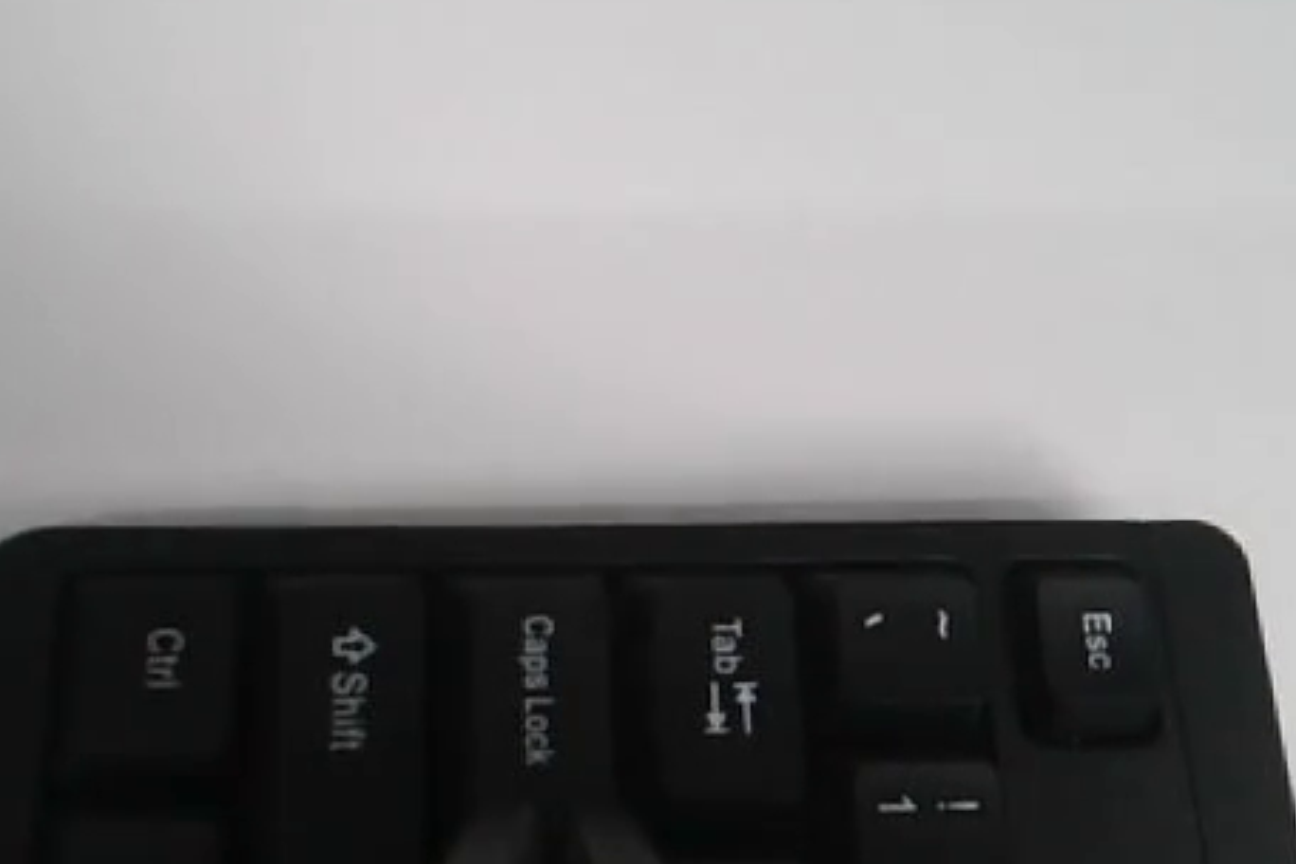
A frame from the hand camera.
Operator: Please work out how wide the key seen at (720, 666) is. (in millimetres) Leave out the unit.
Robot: 15
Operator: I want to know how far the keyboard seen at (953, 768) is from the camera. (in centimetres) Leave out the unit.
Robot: 13.8
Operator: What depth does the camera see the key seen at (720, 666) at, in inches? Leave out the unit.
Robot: 5.6
